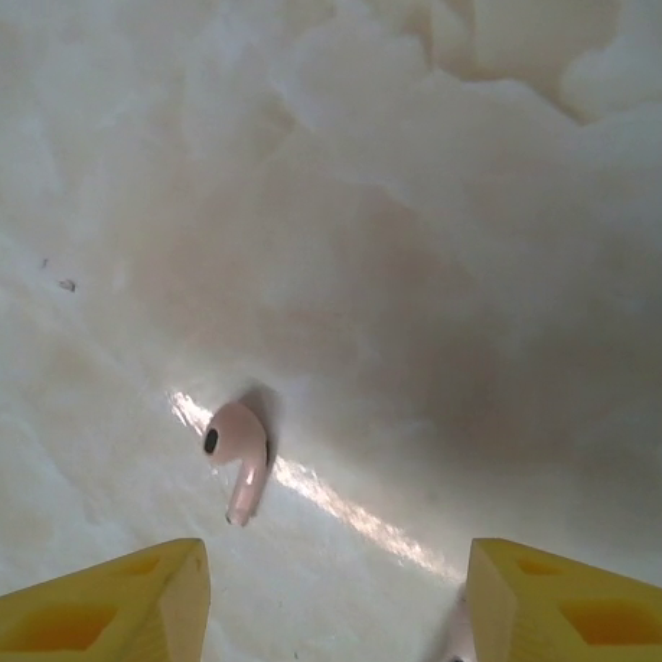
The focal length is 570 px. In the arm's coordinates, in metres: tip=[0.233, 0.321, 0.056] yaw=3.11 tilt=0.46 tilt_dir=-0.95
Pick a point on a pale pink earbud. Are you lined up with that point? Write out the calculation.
Pale pink earbud: at (234, 436)
Spot straight below the gripper: (391, 481)
Gap right in the image ≈ -0.036 m
Gap up in the image ≈ 0.012 m
Image right, in the arm's axes = (cos(yaw), sin(yaw)) = (cos(3.11), sin(3.11)) = (-1.000, 0.032)
Image up, in the arm's axes = (-sin(yaw), cos(yaw)) = (-0.032, -1.000)
Move = gap right × image right + gap up × image up = -0.036 × (-1.000, 0.032) + 0.012 × (-0.032, -1.000) = (0.036, -0.013) m
Goal = tip + move = (0.233, 0.321) + (0.036, -0.013) = (0.269, 0.308) m
Length of the move = √(0.036² + (-0.013)²) = 0.038 m
Lined up (within 0.02 m)? 0.038 ≥ 0.02, so no
